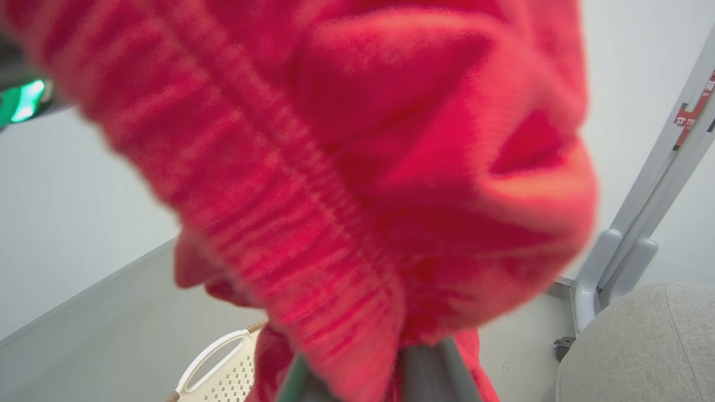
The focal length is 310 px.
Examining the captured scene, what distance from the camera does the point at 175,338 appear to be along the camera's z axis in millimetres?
626

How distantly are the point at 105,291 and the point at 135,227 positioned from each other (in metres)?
0.203

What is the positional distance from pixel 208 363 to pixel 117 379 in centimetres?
28.1

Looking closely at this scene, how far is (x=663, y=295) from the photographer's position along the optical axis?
33.8 cm

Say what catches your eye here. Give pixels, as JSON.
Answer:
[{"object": "red cloth", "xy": [343, 139]}]

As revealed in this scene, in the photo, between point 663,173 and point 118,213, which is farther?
point 118,213

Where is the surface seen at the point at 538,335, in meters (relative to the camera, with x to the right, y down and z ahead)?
(0.399, 0.296, 0.649)

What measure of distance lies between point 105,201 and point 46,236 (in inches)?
4.30

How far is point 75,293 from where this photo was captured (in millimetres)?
601

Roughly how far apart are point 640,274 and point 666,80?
385mm

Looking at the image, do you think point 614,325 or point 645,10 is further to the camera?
point 645,10

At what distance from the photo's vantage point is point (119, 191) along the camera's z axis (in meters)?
0.626

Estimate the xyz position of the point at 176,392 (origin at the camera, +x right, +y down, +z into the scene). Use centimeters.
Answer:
(-23.6, 24.9, 39.0)

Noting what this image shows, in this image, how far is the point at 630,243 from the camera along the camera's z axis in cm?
59.9

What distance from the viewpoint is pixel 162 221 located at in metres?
0.726

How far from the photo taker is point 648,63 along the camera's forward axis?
482 millimetres

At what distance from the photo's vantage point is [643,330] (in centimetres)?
31.8

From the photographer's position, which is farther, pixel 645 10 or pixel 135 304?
pixel 135 304
